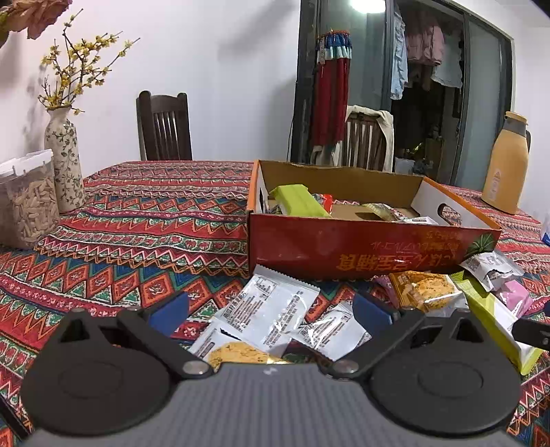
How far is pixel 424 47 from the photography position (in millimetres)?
1942

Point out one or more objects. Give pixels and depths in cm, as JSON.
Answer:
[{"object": "snack box", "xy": [361, 247], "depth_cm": 23.3}]

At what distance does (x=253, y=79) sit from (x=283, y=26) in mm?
498

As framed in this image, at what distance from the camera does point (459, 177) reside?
6.650ft

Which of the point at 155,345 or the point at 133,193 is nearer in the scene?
the point at 155,345

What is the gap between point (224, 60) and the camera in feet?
5.16

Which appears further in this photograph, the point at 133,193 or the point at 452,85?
the point at 452,85

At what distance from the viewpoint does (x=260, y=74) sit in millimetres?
1645

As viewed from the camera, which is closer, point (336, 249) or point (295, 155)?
point (336, 249)

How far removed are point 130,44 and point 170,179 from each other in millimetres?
317

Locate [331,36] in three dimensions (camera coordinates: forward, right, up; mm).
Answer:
(1185, 360, 1153)

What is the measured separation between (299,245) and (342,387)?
181 mm

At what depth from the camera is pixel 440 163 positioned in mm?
3192

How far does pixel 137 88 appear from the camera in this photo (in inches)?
27.01

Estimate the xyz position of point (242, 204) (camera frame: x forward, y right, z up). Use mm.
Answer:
(423, -48, 42)

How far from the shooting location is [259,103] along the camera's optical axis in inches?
68.71

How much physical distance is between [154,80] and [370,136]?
1346mm

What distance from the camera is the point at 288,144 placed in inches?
74.65
